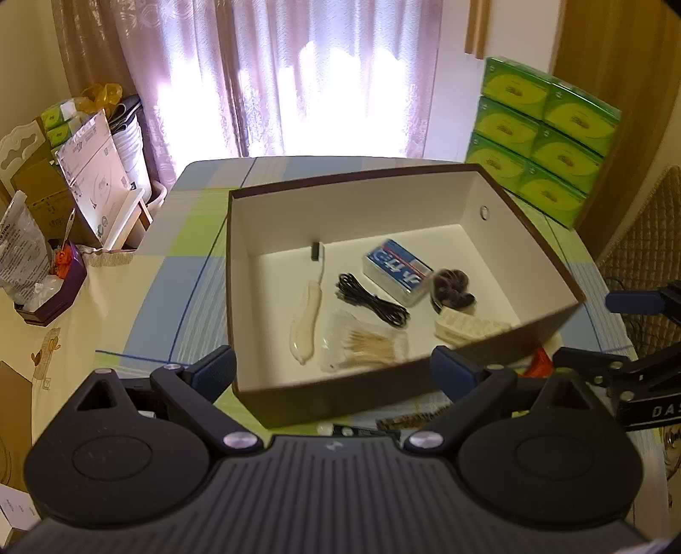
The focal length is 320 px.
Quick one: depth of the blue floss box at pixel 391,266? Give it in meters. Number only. 0.385
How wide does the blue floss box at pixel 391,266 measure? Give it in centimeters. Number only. 5.9
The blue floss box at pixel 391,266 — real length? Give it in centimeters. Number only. 8.4
